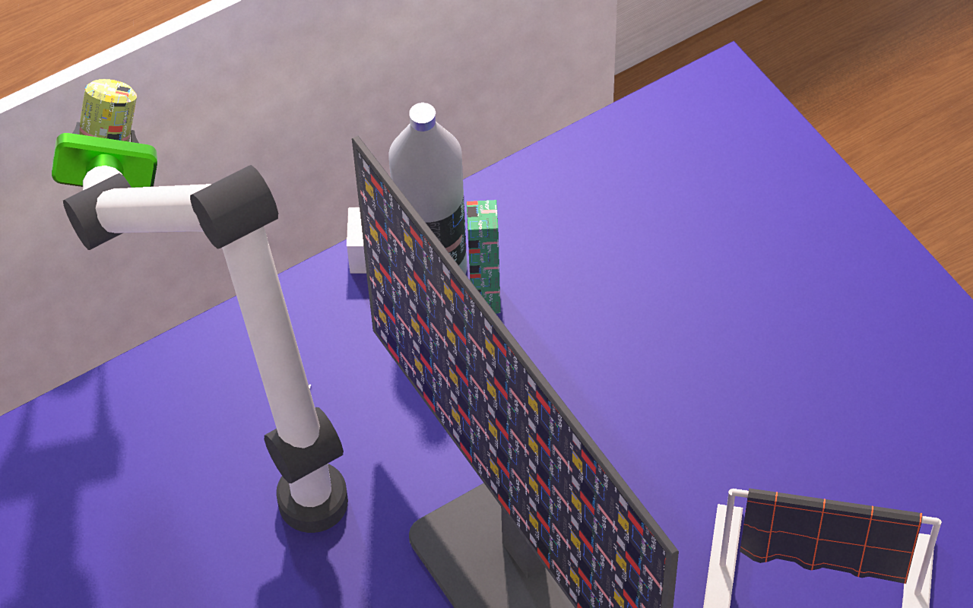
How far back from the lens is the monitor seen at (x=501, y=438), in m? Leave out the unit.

2.46

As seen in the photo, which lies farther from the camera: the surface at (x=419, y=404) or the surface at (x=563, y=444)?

surface at (x=419, y=404)

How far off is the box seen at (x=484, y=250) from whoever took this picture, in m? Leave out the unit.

2.79

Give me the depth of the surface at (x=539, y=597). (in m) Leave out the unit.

2.66

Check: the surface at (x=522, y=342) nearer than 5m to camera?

Yes

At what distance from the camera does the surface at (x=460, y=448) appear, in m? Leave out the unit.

2.63

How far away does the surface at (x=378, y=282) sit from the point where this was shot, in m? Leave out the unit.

2.61

